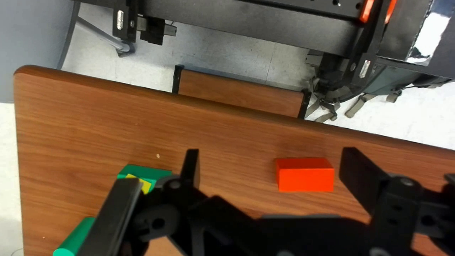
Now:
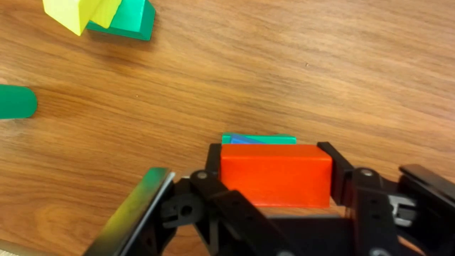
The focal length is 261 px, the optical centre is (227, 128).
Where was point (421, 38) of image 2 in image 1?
hidden
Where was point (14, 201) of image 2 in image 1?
out of view
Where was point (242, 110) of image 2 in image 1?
hidden
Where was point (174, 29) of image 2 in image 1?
hidden
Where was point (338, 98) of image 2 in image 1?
hidden
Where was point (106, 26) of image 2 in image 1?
hidden
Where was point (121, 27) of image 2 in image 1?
hidden
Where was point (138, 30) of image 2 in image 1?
hidden
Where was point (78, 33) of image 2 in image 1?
hidden
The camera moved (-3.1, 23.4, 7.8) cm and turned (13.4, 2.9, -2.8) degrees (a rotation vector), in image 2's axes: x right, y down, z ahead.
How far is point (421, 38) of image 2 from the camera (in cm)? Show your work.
In image 1: hidden, so can't triangulate
Depth by eye ~ 23.2 cm
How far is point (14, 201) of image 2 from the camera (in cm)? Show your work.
In image 1: out of view, so can't triangulate
Depth by eye ~ 25.7 cm
